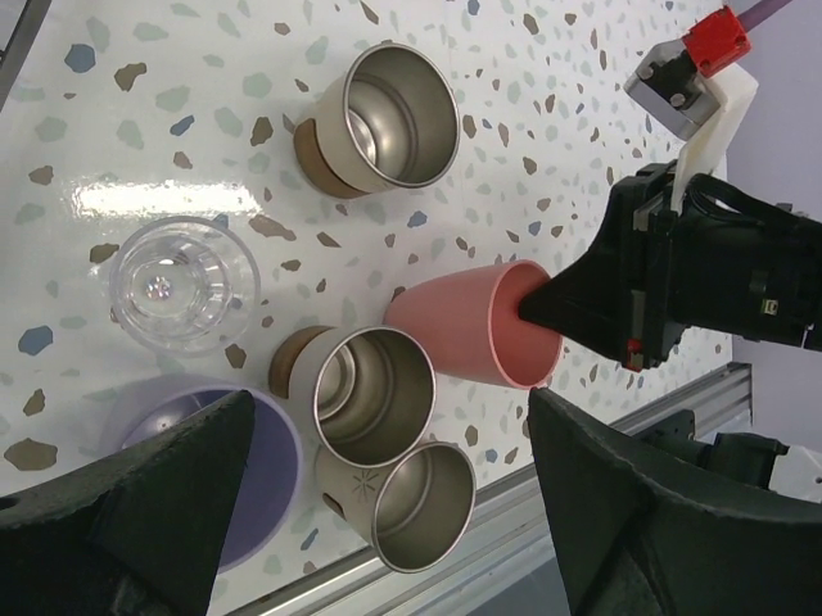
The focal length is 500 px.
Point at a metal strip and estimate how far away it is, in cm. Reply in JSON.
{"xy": [506, 542], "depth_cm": 45.4}
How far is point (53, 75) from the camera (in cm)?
24.7
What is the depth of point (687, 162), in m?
0.227
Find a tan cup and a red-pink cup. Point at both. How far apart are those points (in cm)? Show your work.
Tan cup: at (409, 507), depth ≈ 34.2 cm
Red-pink cup: at (460, 315), depth ≈ 29.5 cm
Offset in the image plane ≈ 13.6 cm
Depth offset = 34.2 − 29.5 = 4.7 cm
Distance = √(offset in the image plane² + depth offset²) = √(13.6² + 4.7²) = 14.4 cm
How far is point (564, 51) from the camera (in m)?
0.481
